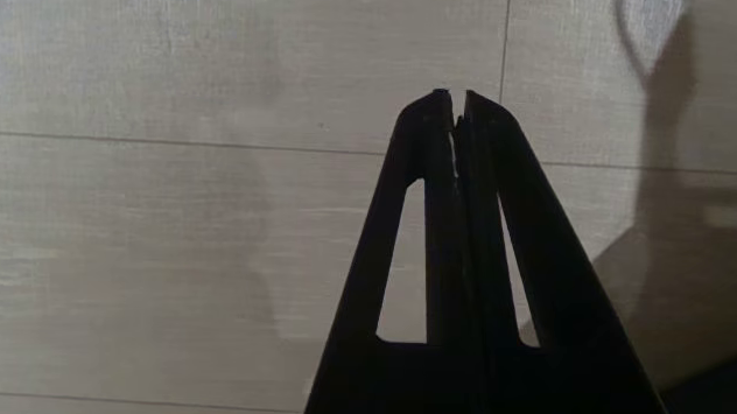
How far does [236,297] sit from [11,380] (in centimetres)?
18.5

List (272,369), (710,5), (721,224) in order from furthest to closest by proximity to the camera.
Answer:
(272,369), (721,224), (710,5)

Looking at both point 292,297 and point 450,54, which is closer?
point 450,54

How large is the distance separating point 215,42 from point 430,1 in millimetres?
141

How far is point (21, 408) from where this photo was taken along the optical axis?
58.1 centimetres

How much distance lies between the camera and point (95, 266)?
54.1cm

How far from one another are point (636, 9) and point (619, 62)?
1.35 inches

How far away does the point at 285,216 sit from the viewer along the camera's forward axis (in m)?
0.52

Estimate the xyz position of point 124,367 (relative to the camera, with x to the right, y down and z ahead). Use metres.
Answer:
(-0.177, 0.116, 0.565)

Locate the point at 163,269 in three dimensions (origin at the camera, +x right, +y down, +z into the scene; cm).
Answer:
(-14.2, 4.3, 53.9)

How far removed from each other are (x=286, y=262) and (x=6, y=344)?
0.716ft

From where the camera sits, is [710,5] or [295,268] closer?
[710,5]

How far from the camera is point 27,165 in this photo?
520mm

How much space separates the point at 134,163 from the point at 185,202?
4.3 centimetres

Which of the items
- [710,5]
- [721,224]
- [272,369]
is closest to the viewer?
[710,5]

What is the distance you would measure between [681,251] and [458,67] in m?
0.20

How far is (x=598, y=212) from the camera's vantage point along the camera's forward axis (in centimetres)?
50.9

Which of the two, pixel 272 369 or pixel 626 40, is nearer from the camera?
pixel 626 40

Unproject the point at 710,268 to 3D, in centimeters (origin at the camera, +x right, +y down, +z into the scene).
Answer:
(23.5, 4.2, 51.8)

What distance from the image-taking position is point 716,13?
464 mm

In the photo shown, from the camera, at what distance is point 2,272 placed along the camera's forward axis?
54.7cm

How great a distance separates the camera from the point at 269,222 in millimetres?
523

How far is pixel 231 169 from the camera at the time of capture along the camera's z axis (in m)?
0.51
